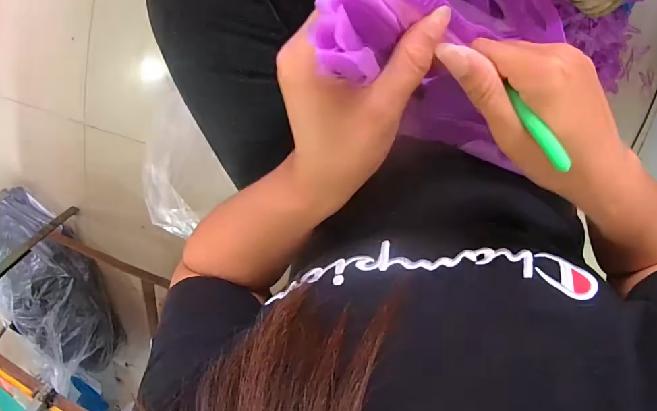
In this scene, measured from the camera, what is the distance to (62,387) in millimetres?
1349

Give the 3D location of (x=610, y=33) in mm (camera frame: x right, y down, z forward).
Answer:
(559, -350, 641)

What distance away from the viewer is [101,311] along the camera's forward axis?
4.803 ft

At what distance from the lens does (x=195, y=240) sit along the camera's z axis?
0.363 metres

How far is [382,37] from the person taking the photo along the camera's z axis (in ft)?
0.594

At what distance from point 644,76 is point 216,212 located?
3.529 feet

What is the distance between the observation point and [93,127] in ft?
4.122

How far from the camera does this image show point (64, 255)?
4.463 ft

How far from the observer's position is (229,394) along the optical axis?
0.208 meters

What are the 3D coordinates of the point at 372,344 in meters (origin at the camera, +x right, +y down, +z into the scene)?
(0.022, 0.074, 0.212)

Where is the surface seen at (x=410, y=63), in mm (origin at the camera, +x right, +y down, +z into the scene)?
(39, -68, 189)

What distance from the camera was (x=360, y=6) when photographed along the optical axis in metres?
0.160

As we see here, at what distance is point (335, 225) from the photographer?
0.408 m
